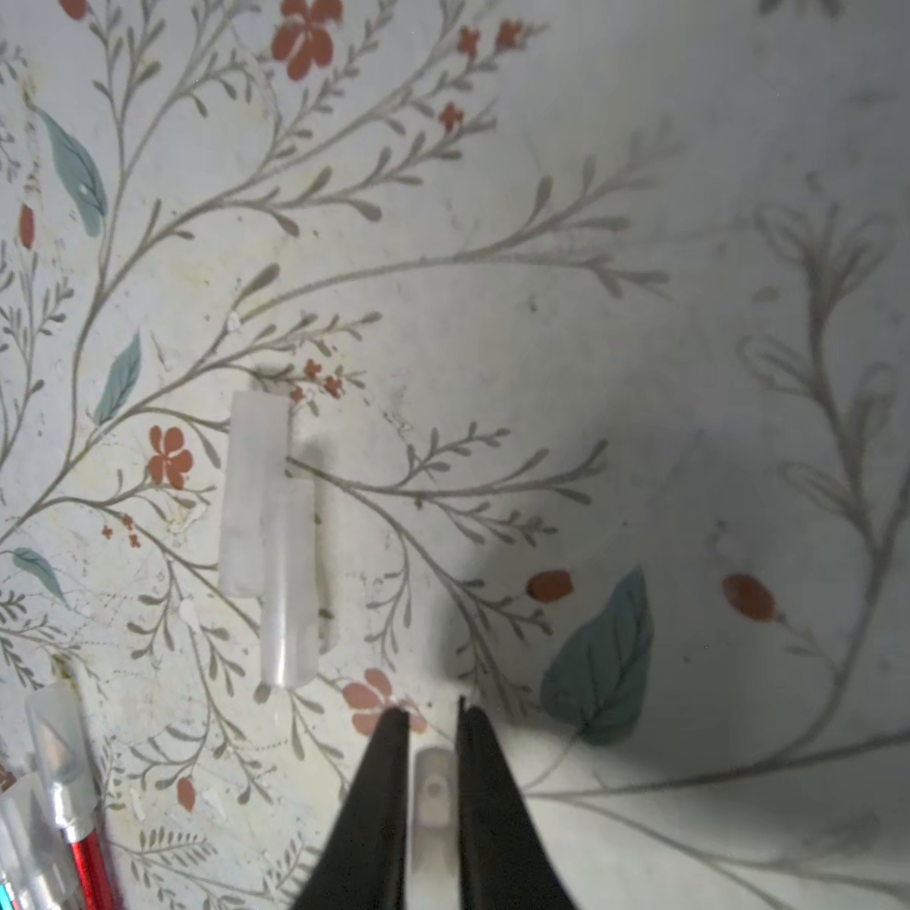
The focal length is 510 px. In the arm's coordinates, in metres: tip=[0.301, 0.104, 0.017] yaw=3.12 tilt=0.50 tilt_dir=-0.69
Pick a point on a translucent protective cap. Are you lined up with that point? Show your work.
Translucent protective cap: at (33, 851)
Going straight down, the gripper lands at: (459, 705)
Error right in the picture ≈ -0.153 m
Error up in the picture ≈ -0.091 m
Picture right, in the arm's axes = (cos(yaw), sin(yaw)) = (cos(3.12), sin(3.12)) = (-1.000, 0.022)
Picture up, in the arm's axes = (-sin(yaw), cos(yaw)) = (-0.022, -1.000)
Move = error right * picture right + error up * picture up = -0.153 * (-1.000, 0.022) + (-0.091) * (-0.022, -1.000) = (0.155, 0.088) m
Target = tip + move = (0.301, 0.104) + (0.155, 0.088) = (0.456, 0.192) m
Length of the move = sqrt(0.155^2 + 0.088^2) = 0.178 m
Lined up (within 0.02 m)? 0.178 >= 0.02, so no
